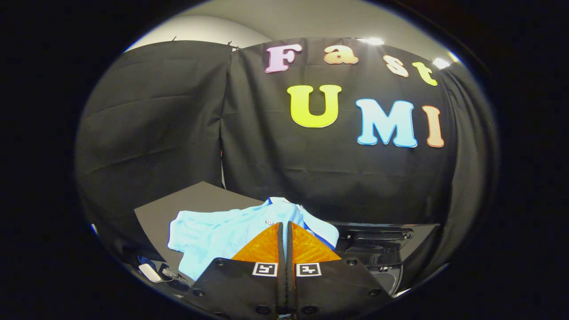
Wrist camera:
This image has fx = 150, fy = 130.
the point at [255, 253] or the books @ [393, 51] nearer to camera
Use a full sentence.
I can't spot any books.
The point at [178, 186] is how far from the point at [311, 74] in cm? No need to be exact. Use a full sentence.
The distance from the point at [311, 74] to the point at [178, 186] is 112 centimeters.
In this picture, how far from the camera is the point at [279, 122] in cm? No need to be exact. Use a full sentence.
Measured from the camera, the point at [279, 122] is 83 centimeters away.
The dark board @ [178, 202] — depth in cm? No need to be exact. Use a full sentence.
The dark board @ [178, 202] has a depth from the camera of 31 centimeters.
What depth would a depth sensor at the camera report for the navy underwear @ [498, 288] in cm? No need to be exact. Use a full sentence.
I can't spot any navy underwear.
